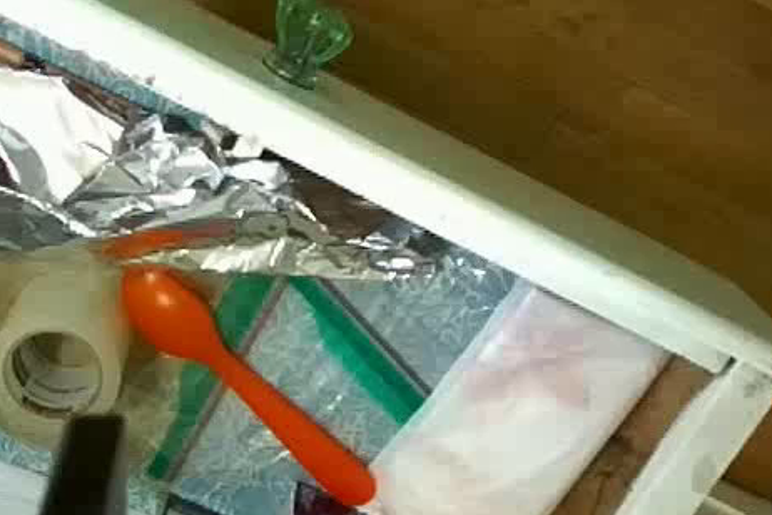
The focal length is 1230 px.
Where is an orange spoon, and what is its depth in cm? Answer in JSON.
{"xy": [167, 311], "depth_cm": 54.7}
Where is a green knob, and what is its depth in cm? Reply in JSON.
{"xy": [301, 27], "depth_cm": 46.2}
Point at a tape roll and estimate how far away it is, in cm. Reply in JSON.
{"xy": [55, 358], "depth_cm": 54.9}
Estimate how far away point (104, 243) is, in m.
0.51
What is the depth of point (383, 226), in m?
0.49
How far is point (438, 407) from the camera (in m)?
0.55
